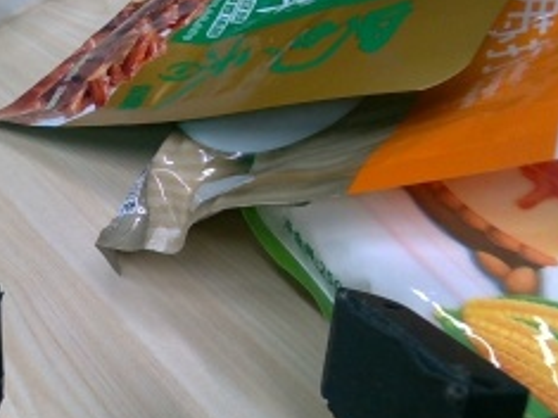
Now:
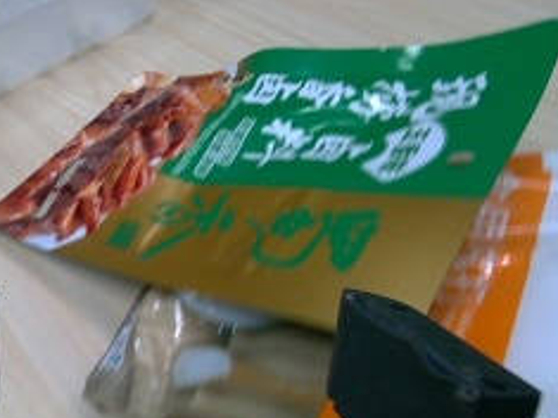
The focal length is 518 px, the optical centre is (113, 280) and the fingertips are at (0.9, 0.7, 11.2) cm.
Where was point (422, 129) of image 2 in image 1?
out of view
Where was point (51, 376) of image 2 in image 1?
[63, 248]
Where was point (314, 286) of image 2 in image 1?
[343, 70]
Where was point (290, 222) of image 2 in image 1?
[312, 35]
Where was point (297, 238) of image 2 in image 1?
[321, 44]
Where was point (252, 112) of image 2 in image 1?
out of view
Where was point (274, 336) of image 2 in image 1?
[300, 150]
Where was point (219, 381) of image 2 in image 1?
[242, 186]
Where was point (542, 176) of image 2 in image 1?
out of view
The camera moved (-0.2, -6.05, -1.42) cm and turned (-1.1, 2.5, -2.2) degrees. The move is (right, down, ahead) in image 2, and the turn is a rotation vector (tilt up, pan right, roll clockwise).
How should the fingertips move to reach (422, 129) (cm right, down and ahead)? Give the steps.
In image 1: out of view, so can't triangulate
Depth by eye ≈ 19.2 cm
Right of the camera = (x − centre x) × depth / focal length = (422 − 113) × 19.2 / 518 = 11.5 cm
Down from the camera = (y − centre y) × depth / focal length = (129 − 280) × 19.2 / 518 = -5.6 cm
Offset = (right, down, depth) − fingertips = (11.5, -5.6, 19.2) − (0.9, 0.7, 11.2) = (10.6, -6.3, 8.0) cm
If I closed now, would that point be between the fingertips? no
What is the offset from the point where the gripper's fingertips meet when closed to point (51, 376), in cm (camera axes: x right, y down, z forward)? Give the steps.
In image 1: (63, 248)
Lens distortion: small
Without the rotation = (63, 248) rotated by (1.1, -2.5, 2.2) degrees = (41, 235)
Disparity in y = 235 − 376 = -141 px
Pixels from centre = 235 − 280 = -45 px
Depth = (focal length × move down − pixels from centre × move ahead) / disparity = (518 × (-6.05) − (-45) × (-1.42)) / (-141) = (-3133.9 − 63.9) / (-141) = -3197.8 / (-141) = 22.7 cm
Right of the camera = (x − centre x) × depth / focal length = (51 − 113) × 22.7 / 518 = -2.7 cm
Down from the camera = (y − centre y) × depth / focal length = (376 − 280) × 22.7 / 518 = 4.2 cm
Offset = (right, down, depth) − fingertips = (-2.7, 4.2, 22.7) − (0.9, 0.7, 11.2) = (-3.6, 3.5, 11.5) cm
If I closed now, would that point be between the fingertips? no
